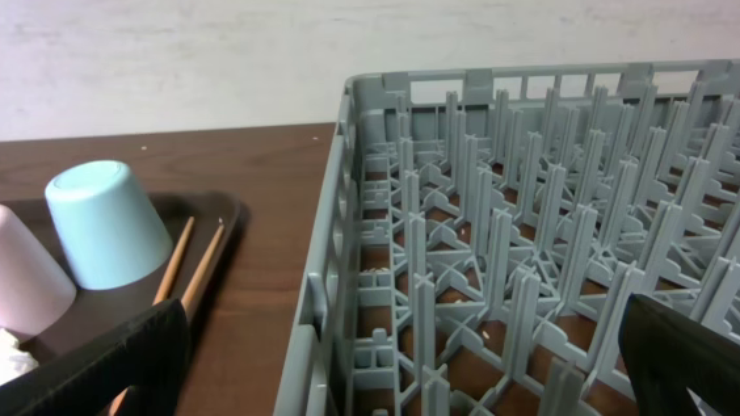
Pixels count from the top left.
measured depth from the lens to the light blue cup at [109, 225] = 313 millimetres
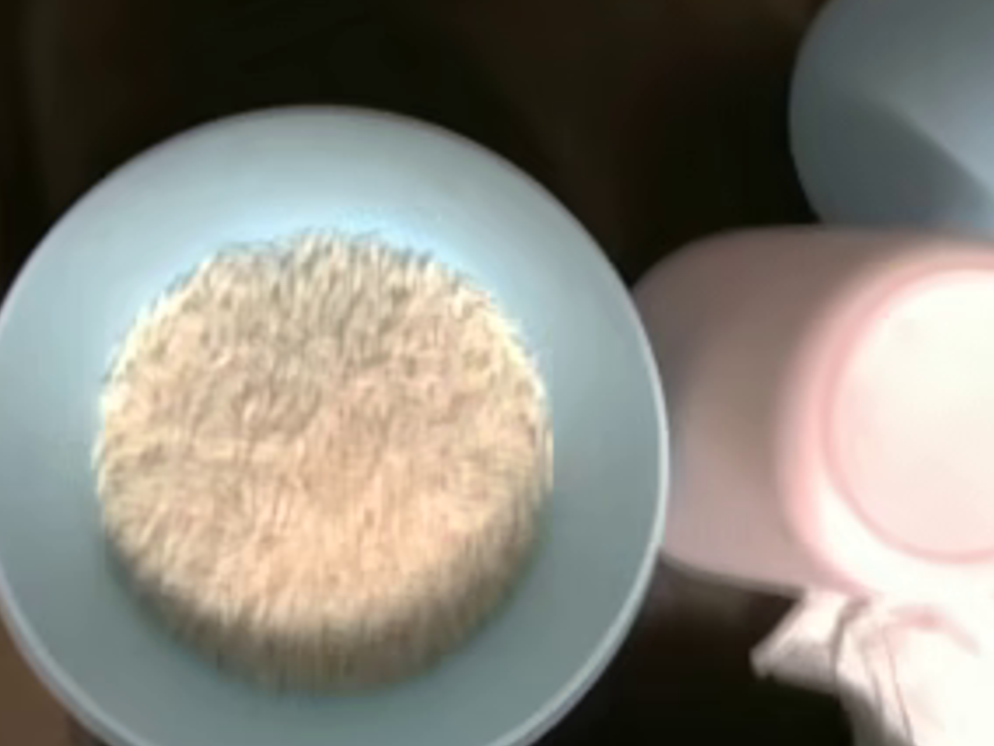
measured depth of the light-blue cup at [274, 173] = 211 millimetres
